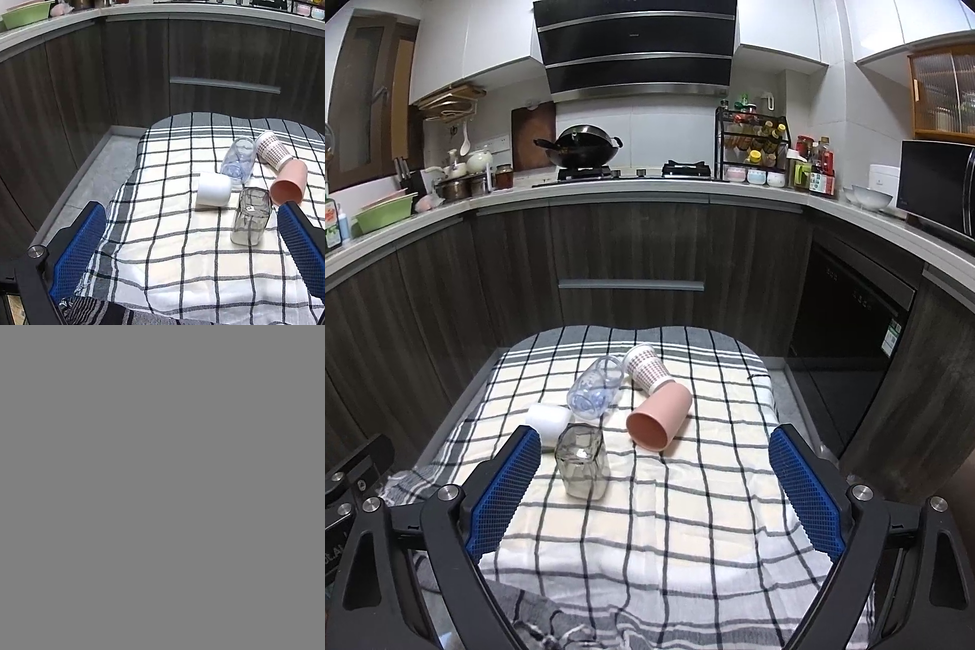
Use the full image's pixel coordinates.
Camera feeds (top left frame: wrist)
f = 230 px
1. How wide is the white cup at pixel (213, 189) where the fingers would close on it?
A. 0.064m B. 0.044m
A
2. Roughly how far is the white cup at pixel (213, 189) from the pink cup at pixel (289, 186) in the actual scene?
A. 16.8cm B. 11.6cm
A
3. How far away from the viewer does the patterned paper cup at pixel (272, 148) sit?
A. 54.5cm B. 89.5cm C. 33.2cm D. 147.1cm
A
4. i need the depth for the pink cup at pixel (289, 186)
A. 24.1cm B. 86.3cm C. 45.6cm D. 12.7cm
C
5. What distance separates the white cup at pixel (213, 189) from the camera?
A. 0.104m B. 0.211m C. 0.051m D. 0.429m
D
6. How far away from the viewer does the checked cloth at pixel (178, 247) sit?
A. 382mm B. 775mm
A
